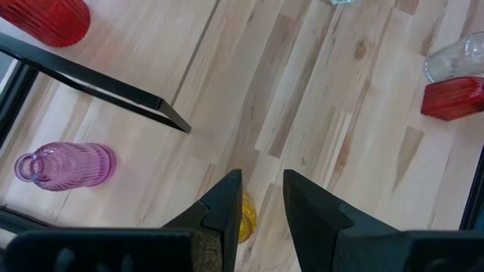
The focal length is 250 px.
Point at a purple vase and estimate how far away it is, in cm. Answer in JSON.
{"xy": [66, 166], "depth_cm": 28.4}
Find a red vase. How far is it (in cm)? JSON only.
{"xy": [54, 20], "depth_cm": 21.4}
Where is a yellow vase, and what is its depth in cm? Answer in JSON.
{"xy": [249, 215], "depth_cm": 28.5}
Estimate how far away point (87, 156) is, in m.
0.318
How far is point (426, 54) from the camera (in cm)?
42.1
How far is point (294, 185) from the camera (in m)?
0.088
